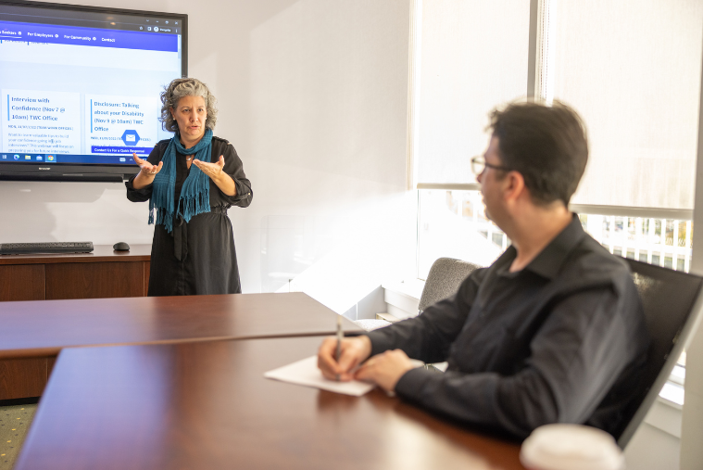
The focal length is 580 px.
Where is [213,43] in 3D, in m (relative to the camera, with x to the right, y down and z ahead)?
(-0.93, -1.29, 3.87)

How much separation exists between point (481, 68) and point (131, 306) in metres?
2.36

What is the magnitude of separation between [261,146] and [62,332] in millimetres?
2551

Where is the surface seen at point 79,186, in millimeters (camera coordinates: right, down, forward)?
(-1740, -308, 3682)

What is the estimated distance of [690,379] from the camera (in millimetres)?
1810

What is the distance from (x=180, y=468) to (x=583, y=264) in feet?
2.43

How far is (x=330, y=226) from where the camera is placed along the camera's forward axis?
4234 millimetres

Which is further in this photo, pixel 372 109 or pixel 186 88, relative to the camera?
pixel 372 109

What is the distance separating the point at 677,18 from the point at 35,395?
11.4 ft

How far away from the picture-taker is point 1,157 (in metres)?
3.53

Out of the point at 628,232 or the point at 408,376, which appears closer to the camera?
the point at 408,376

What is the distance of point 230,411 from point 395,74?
3.57 m

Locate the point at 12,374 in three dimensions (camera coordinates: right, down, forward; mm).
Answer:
(-1808, 741, 3072)

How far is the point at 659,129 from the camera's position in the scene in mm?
2146

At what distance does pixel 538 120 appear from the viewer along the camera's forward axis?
1.08m

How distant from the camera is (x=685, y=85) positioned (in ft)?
6.67

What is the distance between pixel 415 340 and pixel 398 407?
12.0 inches

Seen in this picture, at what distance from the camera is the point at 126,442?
0.94m

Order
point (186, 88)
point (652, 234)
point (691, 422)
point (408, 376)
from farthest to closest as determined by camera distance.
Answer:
1. point (186, 88)
2. point (652, 234)
3. point (691, 422)
4. point (408, 376)

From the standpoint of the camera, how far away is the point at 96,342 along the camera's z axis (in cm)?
154

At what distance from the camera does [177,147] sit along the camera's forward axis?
112 inches

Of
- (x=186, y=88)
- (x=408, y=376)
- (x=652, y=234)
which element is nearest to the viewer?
(x=408, y=376)

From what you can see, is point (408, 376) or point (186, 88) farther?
point (186, 88)
